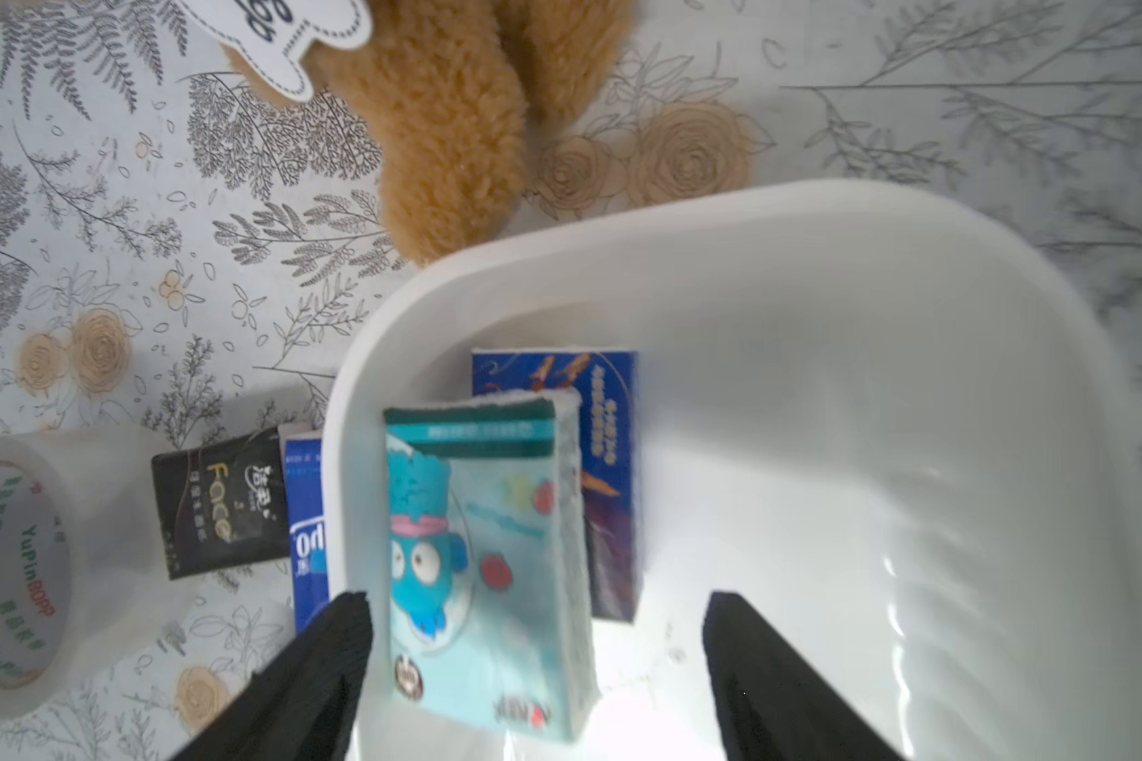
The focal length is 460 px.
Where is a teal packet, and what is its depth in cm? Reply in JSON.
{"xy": [491, 627], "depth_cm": 10.7}
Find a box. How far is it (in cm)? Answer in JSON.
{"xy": [599, 373], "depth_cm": 13.2}
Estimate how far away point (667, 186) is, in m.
0.161
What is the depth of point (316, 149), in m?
0.196
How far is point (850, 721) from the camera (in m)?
0.062
